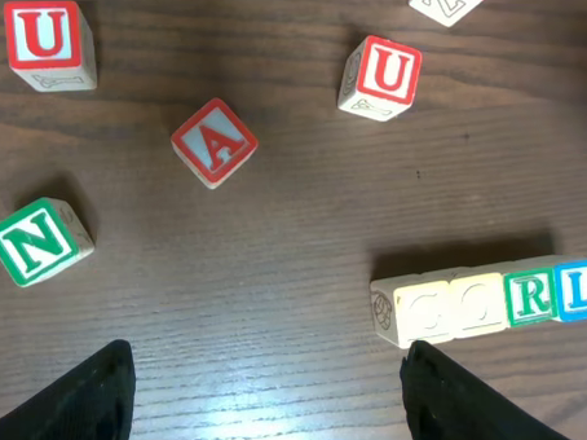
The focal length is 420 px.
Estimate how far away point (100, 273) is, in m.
0.211
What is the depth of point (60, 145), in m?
0.210
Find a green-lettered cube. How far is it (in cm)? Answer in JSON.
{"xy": [39, 240], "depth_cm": 17.9}
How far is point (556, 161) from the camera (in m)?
0.255
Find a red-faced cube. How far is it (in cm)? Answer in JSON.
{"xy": [215, 143], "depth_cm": 19.2}
